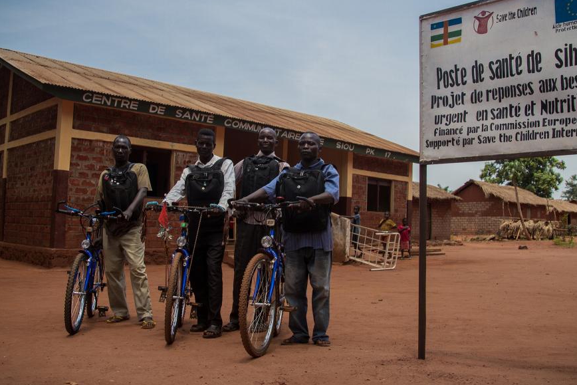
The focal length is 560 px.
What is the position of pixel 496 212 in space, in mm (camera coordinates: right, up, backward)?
(12778, -1221, -34234)

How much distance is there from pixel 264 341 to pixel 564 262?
39.1 ft

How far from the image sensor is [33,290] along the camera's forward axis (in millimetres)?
8309

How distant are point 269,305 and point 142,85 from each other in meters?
11.5

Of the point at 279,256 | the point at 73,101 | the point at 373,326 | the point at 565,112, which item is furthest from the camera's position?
the point at 73,101

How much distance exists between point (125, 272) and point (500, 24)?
28.0 ft

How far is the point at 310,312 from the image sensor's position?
6.76 metres

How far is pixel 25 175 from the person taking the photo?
12603 mm

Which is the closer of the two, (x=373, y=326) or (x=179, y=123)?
(x=373, y=326)

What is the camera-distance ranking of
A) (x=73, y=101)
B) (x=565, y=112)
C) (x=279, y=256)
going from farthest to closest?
(x=73, y=101) > (x=279, y=256) > (x=565, y=112)

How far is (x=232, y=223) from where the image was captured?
1528cm

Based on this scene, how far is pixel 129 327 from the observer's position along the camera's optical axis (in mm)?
5489

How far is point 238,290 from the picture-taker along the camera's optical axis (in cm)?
538

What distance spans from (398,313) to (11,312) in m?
4.36

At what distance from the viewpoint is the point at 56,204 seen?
35.5 feet

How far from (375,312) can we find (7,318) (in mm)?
4021

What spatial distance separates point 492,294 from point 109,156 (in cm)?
778

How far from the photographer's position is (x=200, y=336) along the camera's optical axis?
5154mm

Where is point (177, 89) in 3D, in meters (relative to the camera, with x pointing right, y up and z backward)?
(-3.26, 3.04, -16.50)

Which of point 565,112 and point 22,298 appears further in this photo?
point 22,298

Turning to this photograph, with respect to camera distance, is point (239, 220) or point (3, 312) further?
point (3, 312)

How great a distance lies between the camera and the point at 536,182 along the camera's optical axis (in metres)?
42.1

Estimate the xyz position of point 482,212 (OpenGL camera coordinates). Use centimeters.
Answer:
(1203, -123, -3456)
